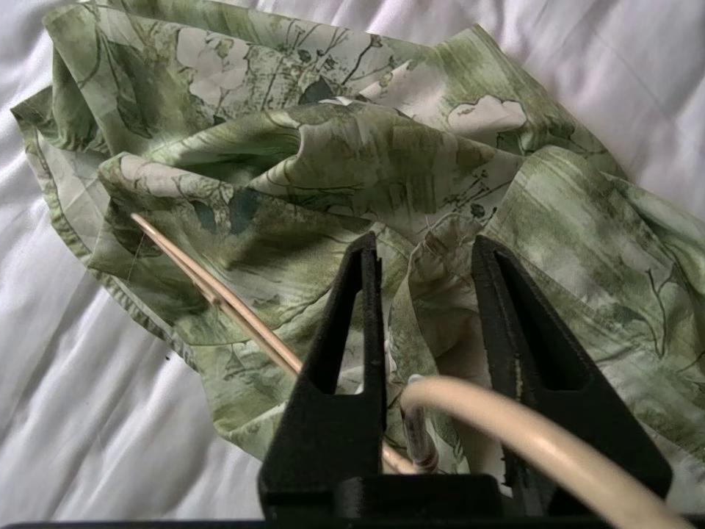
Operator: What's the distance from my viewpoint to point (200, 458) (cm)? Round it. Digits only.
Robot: 32
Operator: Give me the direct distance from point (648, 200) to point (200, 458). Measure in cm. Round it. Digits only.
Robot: 32
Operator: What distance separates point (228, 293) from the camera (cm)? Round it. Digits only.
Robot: 27
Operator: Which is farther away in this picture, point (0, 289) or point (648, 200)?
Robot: point (0, 289)
